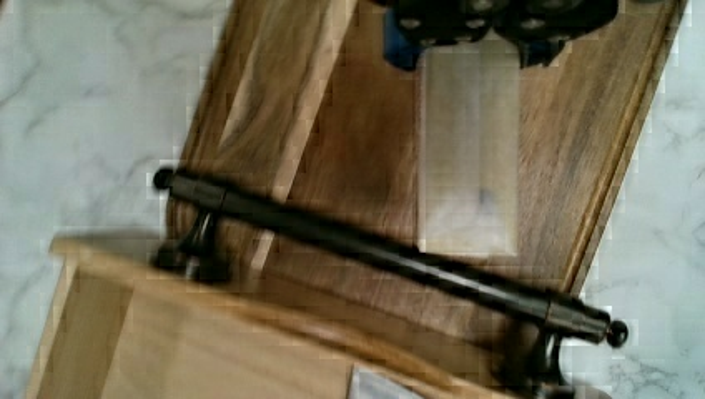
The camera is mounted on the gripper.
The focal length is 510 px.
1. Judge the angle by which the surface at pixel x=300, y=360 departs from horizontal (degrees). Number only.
1
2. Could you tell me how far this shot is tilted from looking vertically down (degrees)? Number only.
6
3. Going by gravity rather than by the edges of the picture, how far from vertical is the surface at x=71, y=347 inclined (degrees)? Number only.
2
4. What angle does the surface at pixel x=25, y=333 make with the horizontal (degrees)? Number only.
0
